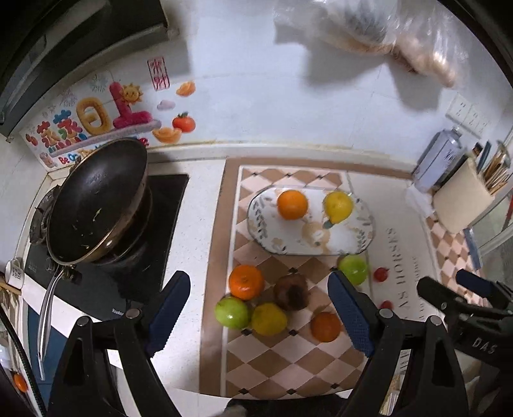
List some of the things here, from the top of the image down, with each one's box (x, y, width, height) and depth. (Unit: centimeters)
- small red tomato: [172, 112, 24, 21], 42.3 cm
- black gas stove: [25, 174, 164, 146], 32.3 cm
- white patterned oval plate: [247, 186, 127, 70], 39.3 cm
- orange fruit: [277, 190, 31, 30], 37.7 cm
- yellow lemon: [323, 191, 30, 34], 37.0 cm
- green apple: [338, 255, 29, 30], 31.5 cm
- orange fruit: [229, 265, 35, 36], 30.9 cm
- small red tomato: [373, 267, 16, 15], 33.1 cm
- green apple: [215, 296, 35, 33], 28.3 cm
- small red tomato: [379, 300, 15, 10], 29.9 cm
- yellow lemon: [251, 302, 37, 34], 27.7 cm
- orange fruit: [310, 312, 31, 31], 26.8 cm

